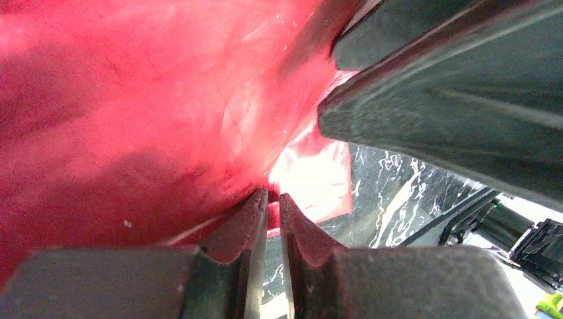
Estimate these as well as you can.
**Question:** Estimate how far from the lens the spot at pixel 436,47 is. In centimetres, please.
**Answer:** 6.4 cm.

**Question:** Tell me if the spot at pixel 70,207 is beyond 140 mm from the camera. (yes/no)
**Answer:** No.

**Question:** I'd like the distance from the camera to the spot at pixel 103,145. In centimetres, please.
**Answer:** 9.0 cm.

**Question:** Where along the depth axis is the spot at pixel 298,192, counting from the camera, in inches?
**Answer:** 6.2 in.

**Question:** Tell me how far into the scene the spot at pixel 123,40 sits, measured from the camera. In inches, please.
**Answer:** 3.1 in.

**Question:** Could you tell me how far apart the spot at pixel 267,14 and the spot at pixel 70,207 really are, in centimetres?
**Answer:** 9.4 cm.

